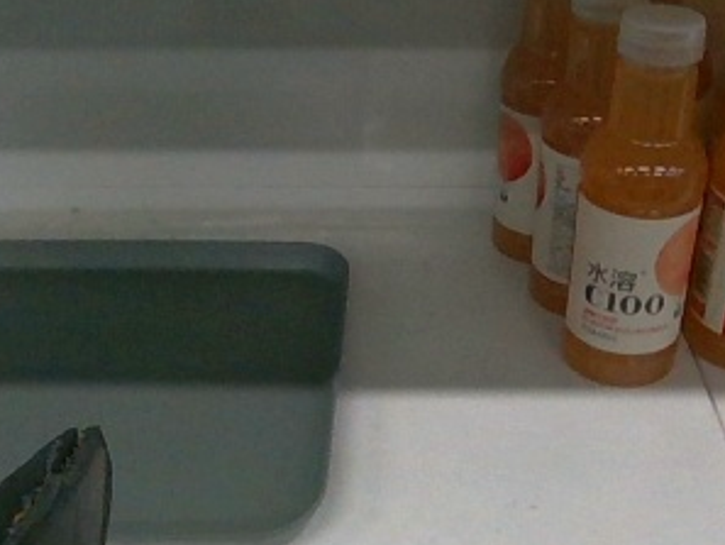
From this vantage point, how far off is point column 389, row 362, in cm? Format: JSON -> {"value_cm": 54.9}
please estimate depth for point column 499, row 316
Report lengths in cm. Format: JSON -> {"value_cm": 58.8}
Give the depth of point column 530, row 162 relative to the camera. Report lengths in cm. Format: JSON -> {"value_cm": 59.2}
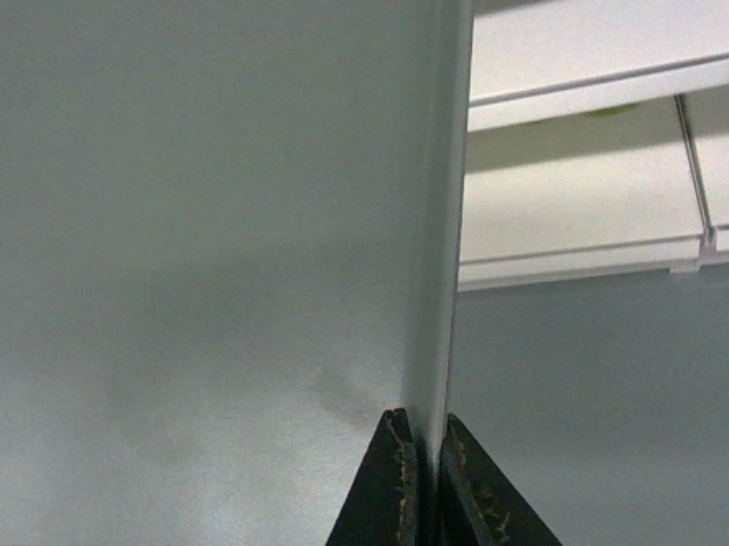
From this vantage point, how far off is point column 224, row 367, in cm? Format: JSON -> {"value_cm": 11.6}
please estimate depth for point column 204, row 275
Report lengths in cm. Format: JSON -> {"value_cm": 12.3}
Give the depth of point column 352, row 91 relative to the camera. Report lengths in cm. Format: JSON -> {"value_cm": 12.8}
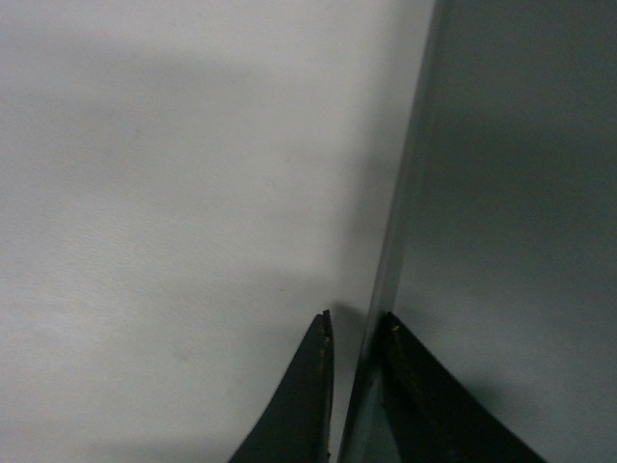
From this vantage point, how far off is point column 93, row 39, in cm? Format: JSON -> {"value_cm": 10.4}
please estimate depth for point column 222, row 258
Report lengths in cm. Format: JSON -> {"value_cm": 10.6}
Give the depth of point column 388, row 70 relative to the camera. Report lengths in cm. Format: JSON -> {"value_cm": 11.1}
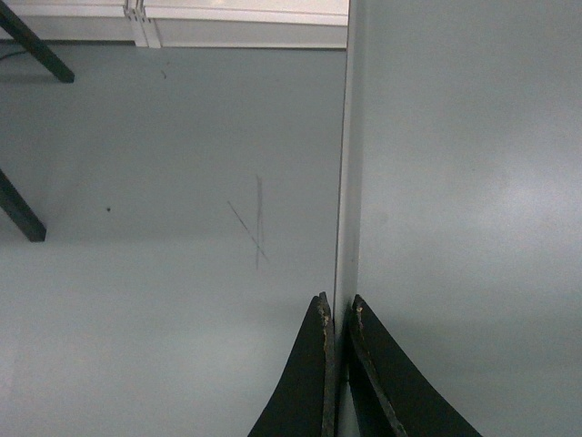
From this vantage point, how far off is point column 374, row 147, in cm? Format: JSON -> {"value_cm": 12.1}
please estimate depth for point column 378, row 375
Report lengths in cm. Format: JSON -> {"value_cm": 7.1}
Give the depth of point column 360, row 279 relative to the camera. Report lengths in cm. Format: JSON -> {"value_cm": 10.7}
